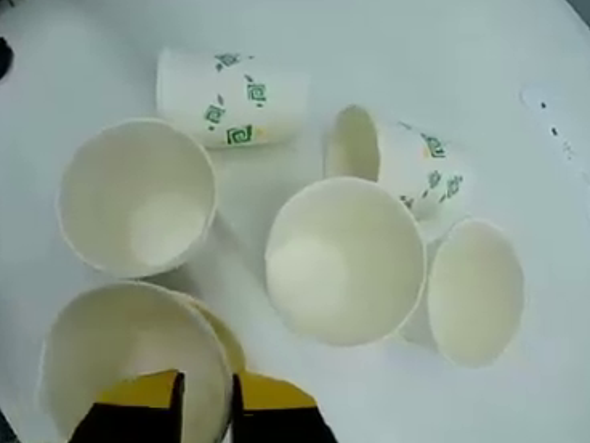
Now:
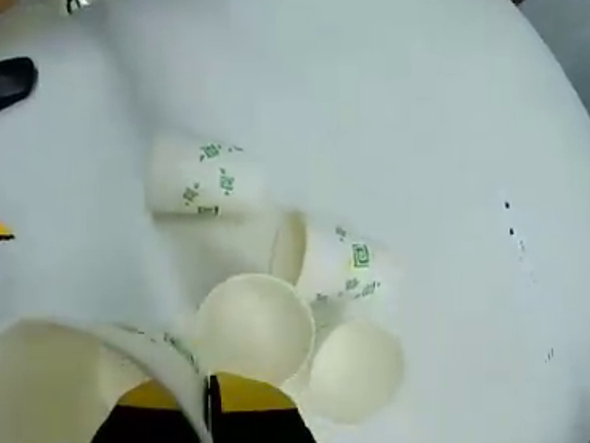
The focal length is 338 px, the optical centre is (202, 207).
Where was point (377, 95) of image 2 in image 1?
[385, 5]
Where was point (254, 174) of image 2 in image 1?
[286, 80]
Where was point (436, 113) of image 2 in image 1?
[448, 17]
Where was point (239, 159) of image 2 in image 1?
[264, 66]
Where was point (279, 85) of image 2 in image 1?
[283, 6]
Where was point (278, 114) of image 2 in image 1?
[289, 33]
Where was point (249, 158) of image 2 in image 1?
[276, 61]
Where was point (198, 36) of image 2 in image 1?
out of view
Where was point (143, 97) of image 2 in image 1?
[135, 42]
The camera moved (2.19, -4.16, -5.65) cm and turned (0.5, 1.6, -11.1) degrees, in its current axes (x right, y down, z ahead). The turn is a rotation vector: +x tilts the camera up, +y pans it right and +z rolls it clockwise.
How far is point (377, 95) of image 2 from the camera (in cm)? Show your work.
Match in image 1: (385, 5)
Lens distortion: too large to triangulate
Depth ≈ 33.2 cm
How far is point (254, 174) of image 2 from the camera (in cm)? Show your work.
Match in image 1: (286, 80)
Lens distortion: too large to triangulate
Depth ≈ 24.5 cm
